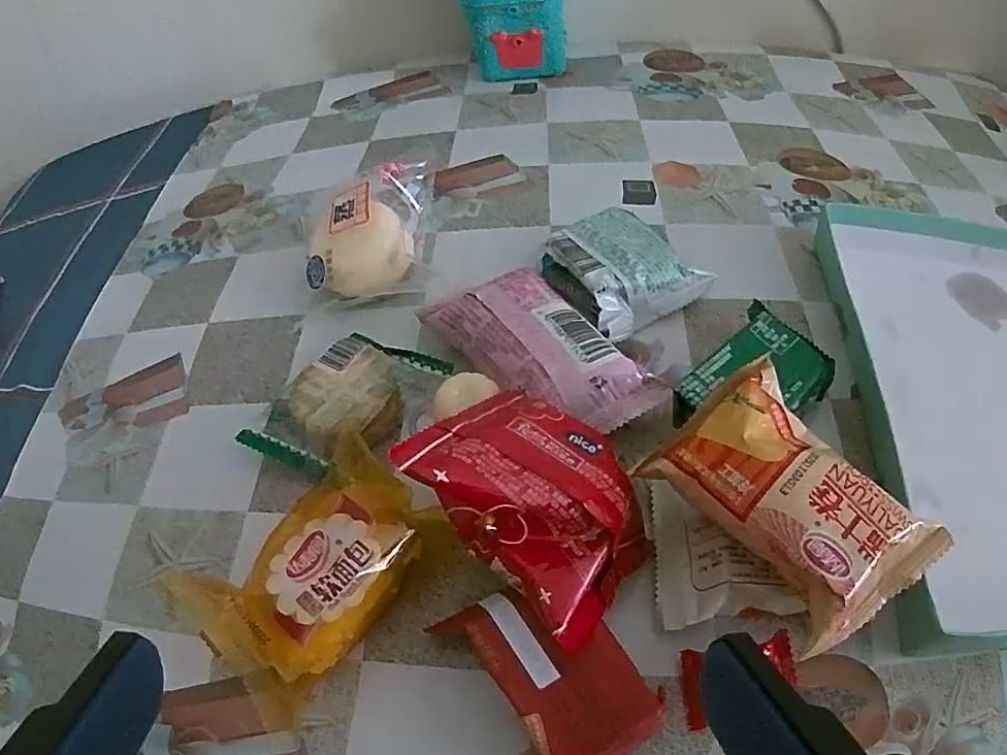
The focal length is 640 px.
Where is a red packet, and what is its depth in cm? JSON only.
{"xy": [531, 489], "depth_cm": 19.9}
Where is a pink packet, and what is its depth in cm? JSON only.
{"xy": [514, 326], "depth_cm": 26.3}
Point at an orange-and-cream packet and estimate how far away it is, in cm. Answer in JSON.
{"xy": [743, 461], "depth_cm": 18.3}
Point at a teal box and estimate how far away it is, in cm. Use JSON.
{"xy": [514, 14], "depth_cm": 39.8}
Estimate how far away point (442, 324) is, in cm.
29.5
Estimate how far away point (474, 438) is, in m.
0.210
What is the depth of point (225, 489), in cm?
29.5
